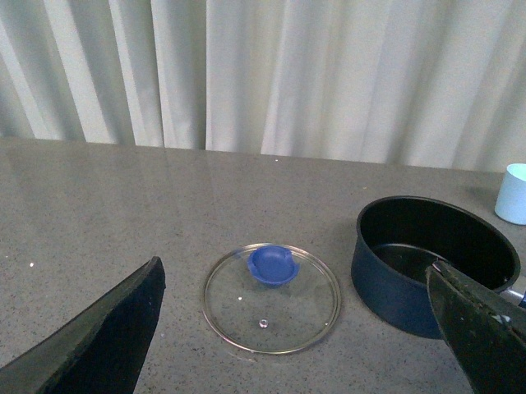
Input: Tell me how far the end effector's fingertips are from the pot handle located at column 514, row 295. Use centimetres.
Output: The pot handle located at column 514, row 295 lies roughly 34.4 centimetres from the fingertips.
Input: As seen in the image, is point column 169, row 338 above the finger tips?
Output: No.
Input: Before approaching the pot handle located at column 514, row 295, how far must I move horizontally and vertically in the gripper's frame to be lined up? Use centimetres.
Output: Aligning the claw with the pot handle located at column 514, row 295 in the gripper's own frame takes 24.7 centimetres right and 17.8 centimetres down.
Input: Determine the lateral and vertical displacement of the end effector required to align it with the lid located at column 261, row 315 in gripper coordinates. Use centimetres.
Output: Aligning the claw with the lid located at column 261, row 315 in gripper coordinates takes 0.9 centimetres left and 23.0 centimetres down.
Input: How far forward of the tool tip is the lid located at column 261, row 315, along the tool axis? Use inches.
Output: Along where the gripper points, the separation between its tips and the lid located at column 261, row 315 is 7.1 inches.
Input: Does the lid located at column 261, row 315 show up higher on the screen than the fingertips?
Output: No.
